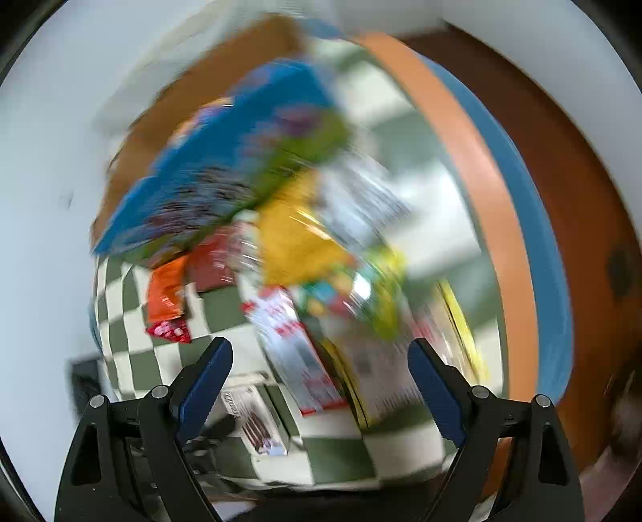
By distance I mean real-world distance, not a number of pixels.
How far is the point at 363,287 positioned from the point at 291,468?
0.23 metres

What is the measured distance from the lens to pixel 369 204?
207 mm

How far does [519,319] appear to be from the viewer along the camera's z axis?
0.17 metres

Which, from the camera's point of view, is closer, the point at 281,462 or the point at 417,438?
the point at 417,438

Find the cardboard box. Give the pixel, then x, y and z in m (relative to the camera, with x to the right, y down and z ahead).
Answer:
(193, 121), at (-0.196, -0.234, 0.298)

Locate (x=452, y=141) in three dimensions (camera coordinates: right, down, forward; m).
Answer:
(0.120, -0.117, 0.178)

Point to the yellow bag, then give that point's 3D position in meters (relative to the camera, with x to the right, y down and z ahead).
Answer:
(293, 241), at (-0.023, -0.026, 0.218)

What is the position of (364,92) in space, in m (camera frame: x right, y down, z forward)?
(0.047, -0.188, 0.208)

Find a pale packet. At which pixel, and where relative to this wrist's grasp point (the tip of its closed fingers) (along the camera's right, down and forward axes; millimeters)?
[381, 378], offset (54, 57, 69)

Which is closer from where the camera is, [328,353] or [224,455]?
[328,353]

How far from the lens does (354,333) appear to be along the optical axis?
0.685ft

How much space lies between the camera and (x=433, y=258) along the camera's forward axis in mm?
191

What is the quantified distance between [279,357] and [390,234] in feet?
0.52

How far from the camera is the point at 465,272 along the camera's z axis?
181 mm

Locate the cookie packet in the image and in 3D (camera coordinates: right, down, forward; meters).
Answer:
(253, 422), at (-0.074, 0.171, 0.237)

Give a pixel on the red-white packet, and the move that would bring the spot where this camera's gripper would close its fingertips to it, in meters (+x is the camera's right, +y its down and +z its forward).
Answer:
(293, 349), offset (-0.026, 0.039, 0.100)

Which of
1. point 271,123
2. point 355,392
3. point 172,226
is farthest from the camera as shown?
point 172,226

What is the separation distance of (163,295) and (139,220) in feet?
0.37

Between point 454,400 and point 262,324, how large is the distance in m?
0.21

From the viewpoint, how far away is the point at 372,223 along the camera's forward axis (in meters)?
0.20

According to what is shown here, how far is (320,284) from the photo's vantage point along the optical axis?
0.721 feet

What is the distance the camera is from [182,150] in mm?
155
